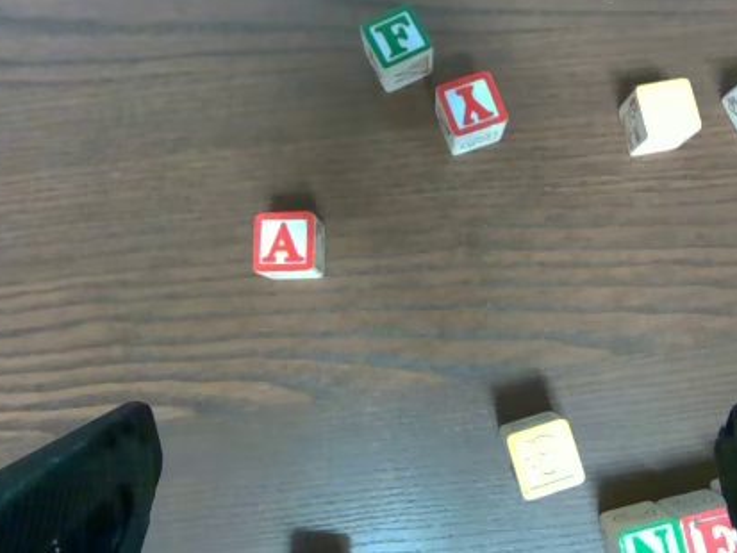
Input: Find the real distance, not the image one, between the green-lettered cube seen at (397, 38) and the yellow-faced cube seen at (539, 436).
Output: 21.6 centimeters
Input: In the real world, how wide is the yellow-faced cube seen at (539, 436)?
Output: 3.0 centimeters
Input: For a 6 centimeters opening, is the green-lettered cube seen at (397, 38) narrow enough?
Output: yes
